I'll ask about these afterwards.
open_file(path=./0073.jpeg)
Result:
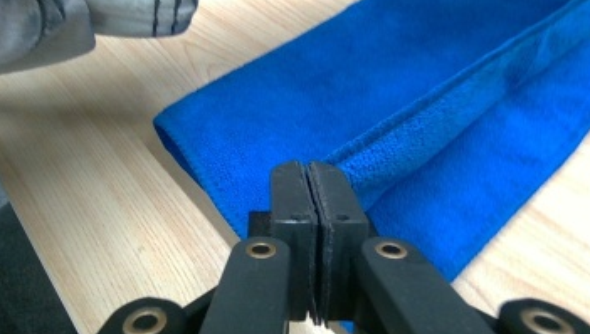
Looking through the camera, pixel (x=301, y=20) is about 243 mm away.
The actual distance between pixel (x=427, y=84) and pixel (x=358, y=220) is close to 152 mm.
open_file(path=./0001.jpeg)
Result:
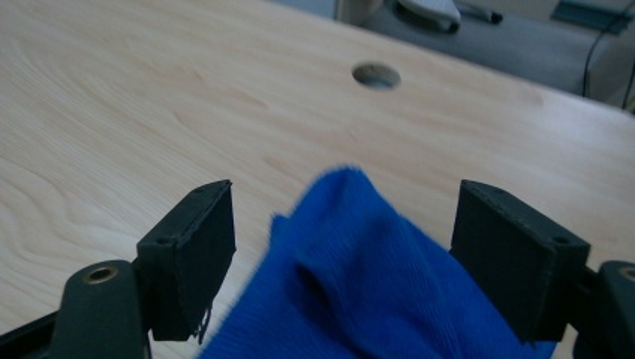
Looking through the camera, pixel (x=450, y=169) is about 251 mm away.
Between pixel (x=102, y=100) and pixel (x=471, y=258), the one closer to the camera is pixel (x=471, y=258).
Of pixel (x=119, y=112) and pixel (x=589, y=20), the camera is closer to pixel (x=119, y=112).
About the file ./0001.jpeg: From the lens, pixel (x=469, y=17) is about 1837 mm away.
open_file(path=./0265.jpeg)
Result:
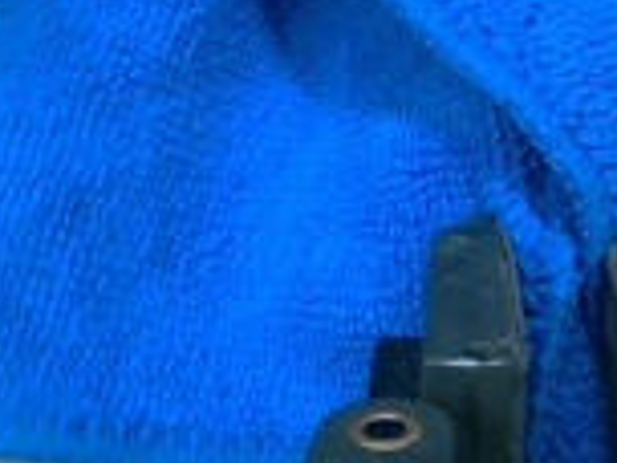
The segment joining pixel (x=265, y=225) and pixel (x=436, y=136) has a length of 25 mm.
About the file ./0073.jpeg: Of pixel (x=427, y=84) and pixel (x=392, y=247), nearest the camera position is pixel (x=392, y=247).
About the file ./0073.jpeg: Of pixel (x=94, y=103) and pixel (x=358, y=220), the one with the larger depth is pixel (x=94, y=103).
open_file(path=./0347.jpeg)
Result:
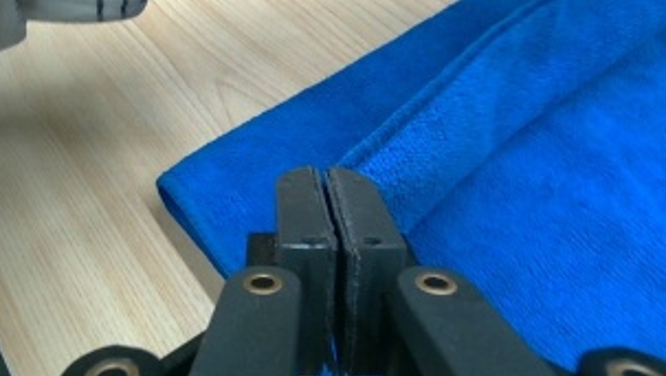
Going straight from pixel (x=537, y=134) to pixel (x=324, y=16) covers 123 mm.
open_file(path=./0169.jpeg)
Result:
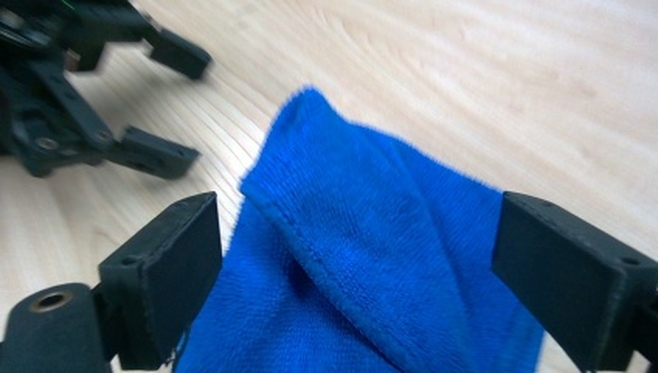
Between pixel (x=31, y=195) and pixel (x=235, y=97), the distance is 138 mm.
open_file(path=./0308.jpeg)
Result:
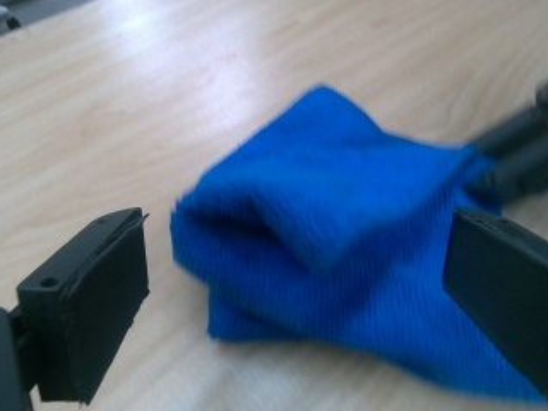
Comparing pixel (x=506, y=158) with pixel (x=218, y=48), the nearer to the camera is pixel (x=506, y=158).
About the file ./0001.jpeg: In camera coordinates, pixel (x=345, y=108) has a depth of 291 mm.
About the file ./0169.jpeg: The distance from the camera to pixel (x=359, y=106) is 227 mm.
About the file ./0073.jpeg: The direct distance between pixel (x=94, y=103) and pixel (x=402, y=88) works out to 175 mm.
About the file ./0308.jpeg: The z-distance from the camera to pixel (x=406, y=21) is 314 mm.
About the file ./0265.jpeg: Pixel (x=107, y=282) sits 109 mm from the camera.
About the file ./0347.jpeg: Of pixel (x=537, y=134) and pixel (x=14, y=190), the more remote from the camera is pixel (x=537, y=134).
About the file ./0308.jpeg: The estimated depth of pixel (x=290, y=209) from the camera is 130 mm.
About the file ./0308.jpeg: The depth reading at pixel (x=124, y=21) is 333 mm.
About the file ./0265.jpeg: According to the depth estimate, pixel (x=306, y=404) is 100 mm from the camera.
